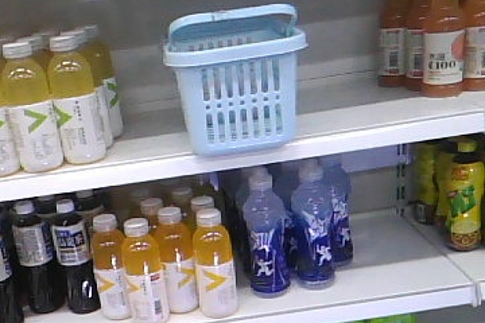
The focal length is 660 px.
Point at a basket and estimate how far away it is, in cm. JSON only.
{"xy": [232, 59], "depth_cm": 89.4}
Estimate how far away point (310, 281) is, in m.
1.191
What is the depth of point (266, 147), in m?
0.977
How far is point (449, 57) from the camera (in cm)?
108.5
